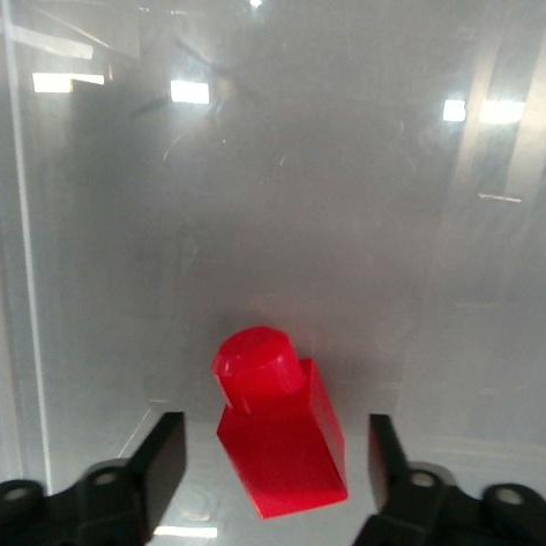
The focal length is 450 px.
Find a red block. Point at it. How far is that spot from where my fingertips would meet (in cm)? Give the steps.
Where the fingertips would meet: pixel (275, 451), depth ≈ 16.4 cm
Red block: pixel (277, 444), depth ≈ 13.5 cm
Forward = object depth - fingertip depth = 13.5 - 16.4 = -2.9 cm
Right of the fingertips ≈ 0.2 cm
Down from the fingertips ≈ -1.3 cm
Distance = sqrt(forward^2 + right^2 + down^2) = sqrt((-2.9)^2 + 0.2^2 + (-1.3)^2) = 3.2 cm
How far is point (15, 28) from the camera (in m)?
0.133
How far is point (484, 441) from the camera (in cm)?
17.1
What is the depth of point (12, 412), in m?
0.181
